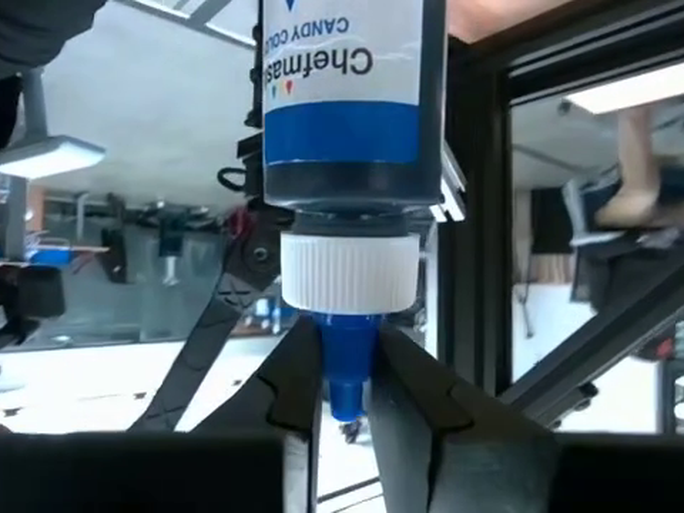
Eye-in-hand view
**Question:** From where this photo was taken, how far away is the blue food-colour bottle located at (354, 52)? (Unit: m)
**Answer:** 0.079

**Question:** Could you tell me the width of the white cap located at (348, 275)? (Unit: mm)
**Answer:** 15

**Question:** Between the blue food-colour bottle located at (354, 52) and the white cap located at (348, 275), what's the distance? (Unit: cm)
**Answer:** 3.9

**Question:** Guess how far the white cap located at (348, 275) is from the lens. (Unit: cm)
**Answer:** 8.7

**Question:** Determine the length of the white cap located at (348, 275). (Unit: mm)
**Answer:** 27

